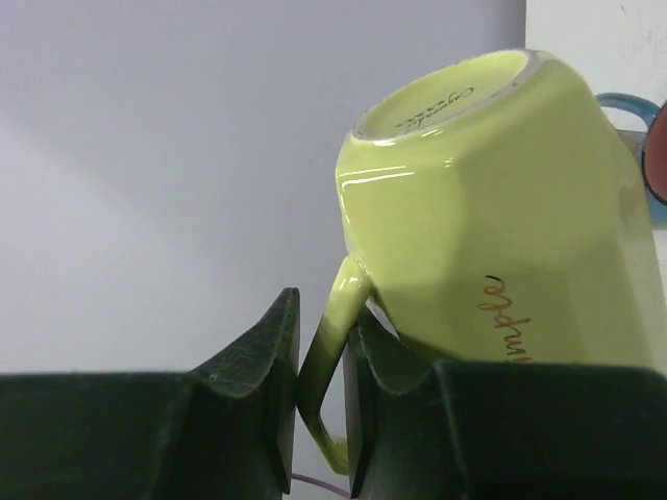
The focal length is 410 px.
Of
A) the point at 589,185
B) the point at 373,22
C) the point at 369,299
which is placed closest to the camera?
the point at 589,185

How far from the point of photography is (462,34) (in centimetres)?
68.4

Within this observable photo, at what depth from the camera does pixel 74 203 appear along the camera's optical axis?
0.598 metres

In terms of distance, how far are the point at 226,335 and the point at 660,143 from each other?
0.565 m

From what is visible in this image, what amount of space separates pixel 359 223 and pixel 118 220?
605 millimetres

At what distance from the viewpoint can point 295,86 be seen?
0.648m

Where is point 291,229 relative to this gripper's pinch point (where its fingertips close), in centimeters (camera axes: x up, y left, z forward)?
(4.9, 6.0, 49.9)

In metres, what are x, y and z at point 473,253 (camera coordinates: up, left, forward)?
(-0.001, -0.032, 0.091)

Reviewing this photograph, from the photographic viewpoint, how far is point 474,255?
91 millimetres

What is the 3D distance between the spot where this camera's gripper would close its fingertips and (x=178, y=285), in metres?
0.527

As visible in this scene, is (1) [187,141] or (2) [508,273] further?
(1) [187,141]

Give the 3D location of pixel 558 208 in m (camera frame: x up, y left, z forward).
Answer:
(0.009, -0.049, 0.088)

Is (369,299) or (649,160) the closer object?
(369,299)

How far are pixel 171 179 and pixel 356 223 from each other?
0.586 metres

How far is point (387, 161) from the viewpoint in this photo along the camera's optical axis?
8.9cm

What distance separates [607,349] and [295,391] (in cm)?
8.1

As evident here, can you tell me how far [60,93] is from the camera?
0.592 meters

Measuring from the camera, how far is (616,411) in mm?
32

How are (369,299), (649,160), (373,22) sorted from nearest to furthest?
(369,299) < (649,160) < (373,22)

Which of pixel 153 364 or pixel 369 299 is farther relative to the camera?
pixel 153 364

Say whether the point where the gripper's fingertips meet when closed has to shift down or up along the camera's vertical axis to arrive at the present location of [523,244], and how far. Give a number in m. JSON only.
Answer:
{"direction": "up", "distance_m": 0.020}

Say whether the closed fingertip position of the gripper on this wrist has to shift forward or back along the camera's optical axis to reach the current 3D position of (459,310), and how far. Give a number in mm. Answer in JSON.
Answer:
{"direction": "back", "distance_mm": 50}

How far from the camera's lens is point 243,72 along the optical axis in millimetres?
636

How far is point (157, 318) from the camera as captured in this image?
61.8 cm

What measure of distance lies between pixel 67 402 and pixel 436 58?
2.462 feet

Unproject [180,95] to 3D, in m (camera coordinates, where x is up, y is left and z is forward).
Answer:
(0.234, 0.230, 0.621)

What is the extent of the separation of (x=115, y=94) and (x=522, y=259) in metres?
0.671
